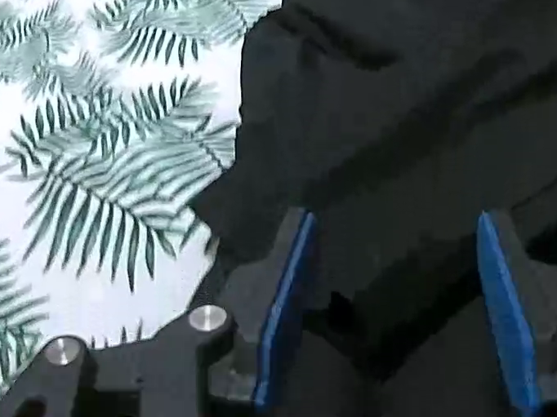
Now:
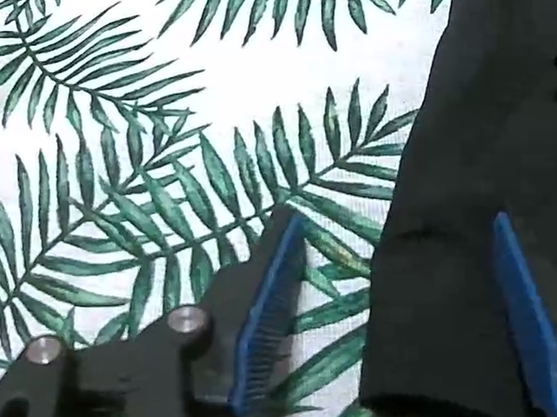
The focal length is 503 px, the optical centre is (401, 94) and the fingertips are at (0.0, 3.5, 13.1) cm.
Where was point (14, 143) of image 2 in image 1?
out of view
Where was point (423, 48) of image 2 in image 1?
[188, 295]
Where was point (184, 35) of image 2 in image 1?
[38, 263]
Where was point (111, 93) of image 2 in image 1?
out of view
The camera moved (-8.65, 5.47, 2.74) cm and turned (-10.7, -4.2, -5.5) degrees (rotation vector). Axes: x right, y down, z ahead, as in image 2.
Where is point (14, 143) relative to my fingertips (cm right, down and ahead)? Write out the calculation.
In image 1: out of view, so can't triangulate
Depth by eye ≈ 13.9 cm
Right of the camera ≈ -13.8 cm
Down from the camera ≈ 1.8 cm
From the fingertips = (right, down, depth) - fingertips = (-13.8, 1.8, 13.9) - (0.0, 3.5, 13.1) = (-13.8, -1.7, 0.8) cm
Is that point where the fingertips would close? no
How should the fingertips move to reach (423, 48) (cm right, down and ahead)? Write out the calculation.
In image 1: (188, 295)
Lens distortion: too large to triangulate
Depth by eye ≈ 17.3 cm
Right of the camera = (x - centre x) × depth / focal length = (423 - 401) × 17.3 / 503 = 0.8 cm
Down from the camera = (y - centre y) × depth / focal length = (48 - 94) × 17.3 / 503 = -1.6 cm
From the fingertips = (right, down, depth) - fingertips = (0.8, -1.6, 17.3) - (0.0, 3.5, 13.1) = (0.8, -5.1, 4.2) cm
Is that point where the fingertips would close? no
